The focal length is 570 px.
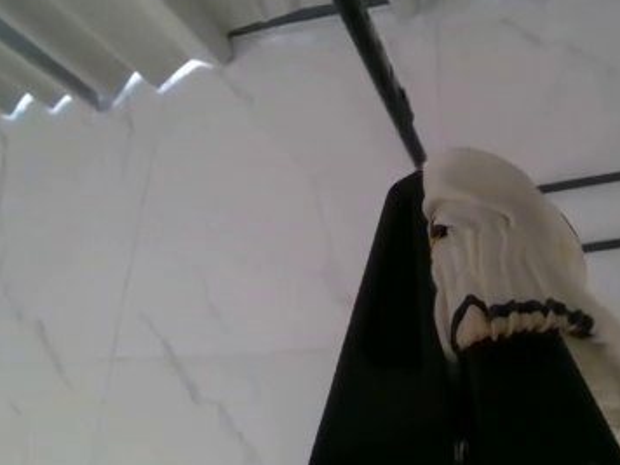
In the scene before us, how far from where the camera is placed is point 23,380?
4.823ft

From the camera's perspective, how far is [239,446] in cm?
119.8

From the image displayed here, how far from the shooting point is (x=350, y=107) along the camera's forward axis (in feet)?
4.553

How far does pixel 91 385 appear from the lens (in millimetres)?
1392

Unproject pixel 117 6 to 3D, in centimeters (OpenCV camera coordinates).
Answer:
(-46.7, -55.8, 142.8)

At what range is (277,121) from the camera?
1.452 metres

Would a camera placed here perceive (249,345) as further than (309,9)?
No

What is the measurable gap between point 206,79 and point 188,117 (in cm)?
12.2

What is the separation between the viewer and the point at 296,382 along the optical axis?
1.201 m

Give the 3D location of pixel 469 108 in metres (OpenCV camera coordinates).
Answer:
(0.370, -0.286, 1.263)

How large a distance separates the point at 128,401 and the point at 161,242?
373mm

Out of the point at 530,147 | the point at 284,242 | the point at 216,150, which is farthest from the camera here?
the point at 216,150

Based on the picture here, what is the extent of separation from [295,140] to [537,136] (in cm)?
58.0

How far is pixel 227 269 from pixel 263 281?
4.06 inches

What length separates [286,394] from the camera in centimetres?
120.0

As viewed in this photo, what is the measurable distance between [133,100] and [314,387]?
3.250 feet

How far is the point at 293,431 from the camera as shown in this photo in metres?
1.165

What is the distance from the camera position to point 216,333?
1313mm

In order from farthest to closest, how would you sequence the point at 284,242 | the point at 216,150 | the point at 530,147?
the point at 216,150, the point at 284,242, the point at 530,147

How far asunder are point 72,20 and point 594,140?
4.239ft

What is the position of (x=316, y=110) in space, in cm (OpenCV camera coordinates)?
(2.0, -30.7, 142.1)

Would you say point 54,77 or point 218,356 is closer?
point 218,356
